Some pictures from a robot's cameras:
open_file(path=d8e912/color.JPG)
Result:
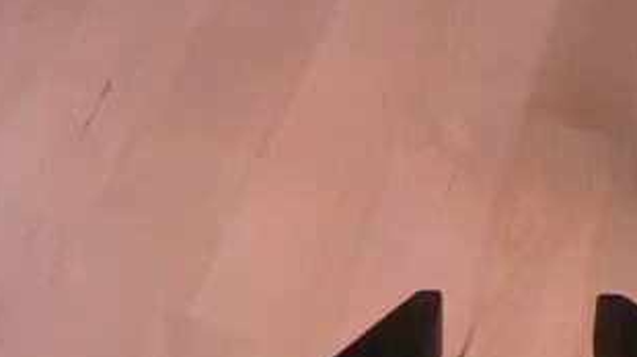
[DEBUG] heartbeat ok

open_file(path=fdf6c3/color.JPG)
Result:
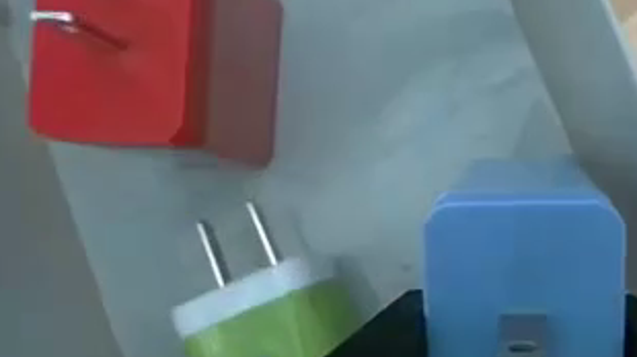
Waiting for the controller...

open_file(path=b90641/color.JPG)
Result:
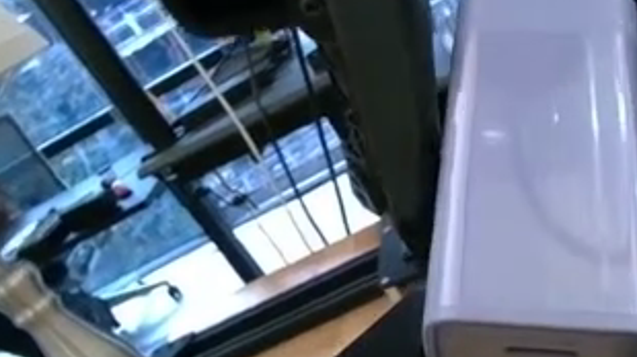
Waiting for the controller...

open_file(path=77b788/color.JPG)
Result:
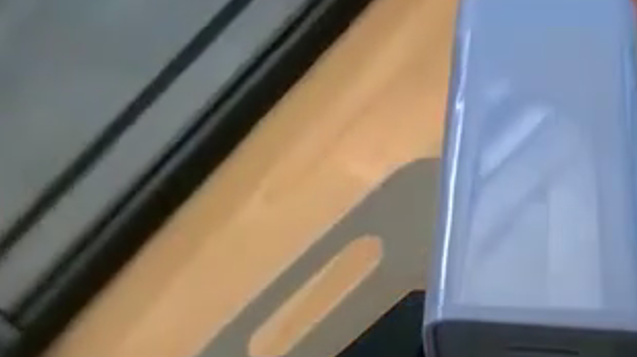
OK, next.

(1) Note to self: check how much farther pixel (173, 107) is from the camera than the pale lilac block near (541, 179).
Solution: Approximately 1.697 m.
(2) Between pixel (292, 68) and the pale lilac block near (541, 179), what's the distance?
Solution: Approximately 0.312 m.
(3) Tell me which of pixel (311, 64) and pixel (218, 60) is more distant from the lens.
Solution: Pixel (218, 60).
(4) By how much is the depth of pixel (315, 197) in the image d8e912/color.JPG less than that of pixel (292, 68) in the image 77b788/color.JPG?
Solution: 0.115 m.
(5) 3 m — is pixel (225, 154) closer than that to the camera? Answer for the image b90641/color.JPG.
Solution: Yes.
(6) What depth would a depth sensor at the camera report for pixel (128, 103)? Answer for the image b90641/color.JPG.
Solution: Approximately 1.213 m.
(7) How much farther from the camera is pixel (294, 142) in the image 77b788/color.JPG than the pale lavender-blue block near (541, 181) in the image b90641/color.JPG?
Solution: 0.283 m.
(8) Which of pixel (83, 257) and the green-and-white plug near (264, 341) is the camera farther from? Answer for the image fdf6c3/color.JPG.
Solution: Pixel (83, 257).
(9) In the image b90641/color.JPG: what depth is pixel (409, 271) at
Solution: Approximately 0.675 m.
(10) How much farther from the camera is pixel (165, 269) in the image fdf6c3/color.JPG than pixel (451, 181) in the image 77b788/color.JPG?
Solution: 0.097 m.
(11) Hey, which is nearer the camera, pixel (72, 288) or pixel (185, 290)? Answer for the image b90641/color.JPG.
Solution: Pixel (72, 288).
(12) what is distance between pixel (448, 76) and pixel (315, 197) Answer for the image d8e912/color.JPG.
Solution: Approximately 0.082 m.
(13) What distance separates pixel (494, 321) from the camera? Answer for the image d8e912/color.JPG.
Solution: Approximately 0.245 m.
